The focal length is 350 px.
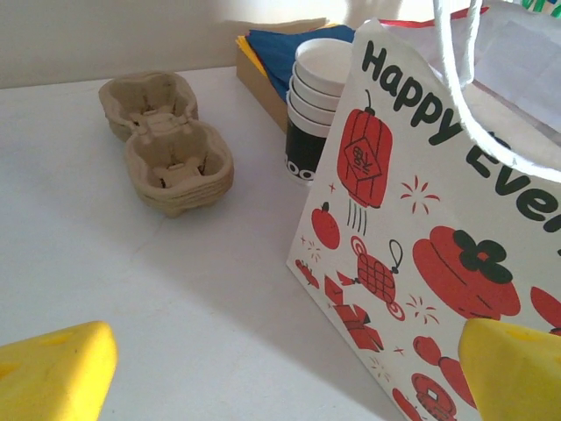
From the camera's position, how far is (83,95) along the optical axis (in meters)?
0.511

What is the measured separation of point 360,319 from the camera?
0.939 ft

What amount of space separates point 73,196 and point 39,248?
0.072 metres

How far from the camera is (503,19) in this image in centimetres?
22.5

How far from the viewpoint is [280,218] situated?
1.364ft

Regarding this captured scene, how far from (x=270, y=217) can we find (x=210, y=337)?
15.3 centimetres

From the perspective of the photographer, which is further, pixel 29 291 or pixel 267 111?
pixel 267 111

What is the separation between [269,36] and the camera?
543 mm

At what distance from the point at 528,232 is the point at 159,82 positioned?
1.449 feet

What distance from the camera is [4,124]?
17.86 inches

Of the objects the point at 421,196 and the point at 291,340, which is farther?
the point at 291,340

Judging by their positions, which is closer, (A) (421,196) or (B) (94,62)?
(A) (421,196)

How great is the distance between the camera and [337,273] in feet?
0.945

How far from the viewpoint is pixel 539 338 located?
0.077m

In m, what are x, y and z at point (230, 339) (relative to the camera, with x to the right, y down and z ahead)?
(-0.047, 0.122, 0.322)

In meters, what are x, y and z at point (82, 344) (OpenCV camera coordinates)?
(-0.047, 0.032, 0.080)

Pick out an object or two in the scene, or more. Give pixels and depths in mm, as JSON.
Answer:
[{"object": "bag", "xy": [438, 219], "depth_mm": 176}]

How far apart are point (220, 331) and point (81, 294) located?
140 mm
